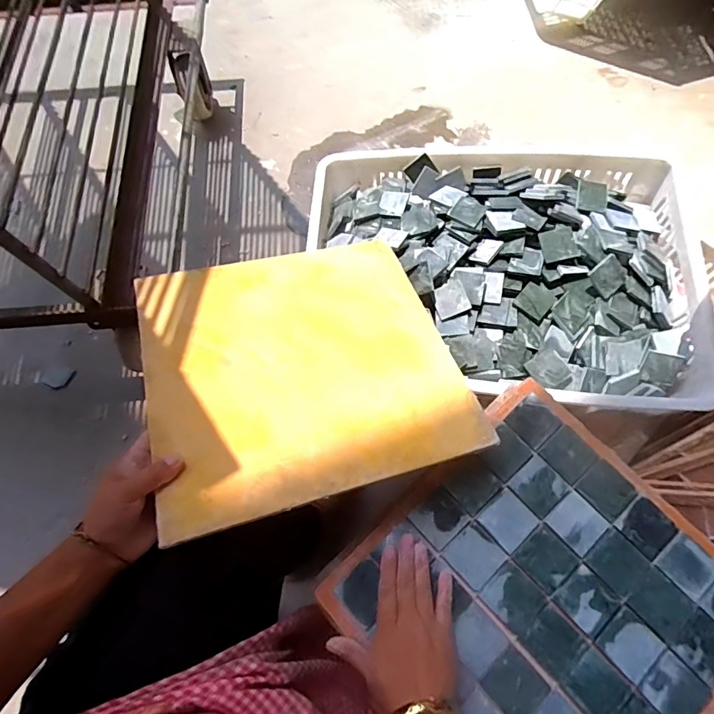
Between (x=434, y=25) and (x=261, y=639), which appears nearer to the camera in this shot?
(x=261, y=639)

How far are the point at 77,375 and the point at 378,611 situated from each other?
2.376ft

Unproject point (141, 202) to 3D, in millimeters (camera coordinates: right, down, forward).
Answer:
(-372, -266, 789)

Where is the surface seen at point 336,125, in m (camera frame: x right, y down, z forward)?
(-0.050, -0.560, 1.106)

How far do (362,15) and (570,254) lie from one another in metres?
0.933

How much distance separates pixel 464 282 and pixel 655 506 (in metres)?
0.379

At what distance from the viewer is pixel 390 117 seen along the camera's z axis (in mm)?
1119

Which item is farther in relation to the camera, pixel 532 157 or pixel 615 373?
pixel 532 157

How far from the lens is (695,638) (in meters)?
0.444

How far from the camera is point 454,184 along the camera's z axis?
0.807 meters

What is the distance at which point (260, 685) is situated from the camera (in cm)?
41.4

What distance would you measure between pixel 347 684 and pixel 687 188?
45.39 inches

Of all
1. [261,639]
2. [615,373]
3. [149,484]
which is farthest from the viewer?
[615,373]

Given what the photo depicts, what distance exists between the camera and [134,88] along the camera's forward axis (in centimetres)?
79.7

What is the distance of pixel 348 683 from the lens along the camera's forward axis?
563 mm

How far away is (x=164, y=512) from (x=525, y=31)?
1.398 m

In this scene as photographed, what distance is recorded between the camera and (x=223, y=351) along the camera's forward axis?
1.648ft

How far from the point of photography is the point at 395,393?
1.611 ft

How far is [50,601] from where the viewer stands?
0.352 m

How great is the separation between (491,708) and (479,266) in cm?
56.3

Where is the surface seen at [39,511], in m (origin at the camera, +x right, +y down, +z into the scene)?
(-0.599, 0.290, 0.862)

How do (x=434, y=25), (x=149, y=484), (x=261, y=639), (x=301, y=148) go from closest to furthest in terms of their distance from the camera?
1. (x=149, y=484)
2. (x=261, y=639)
3. (x=301, y=148)
4. (x=434, y=25)

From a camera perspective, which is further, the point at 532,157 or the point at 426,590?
the point at 532,157
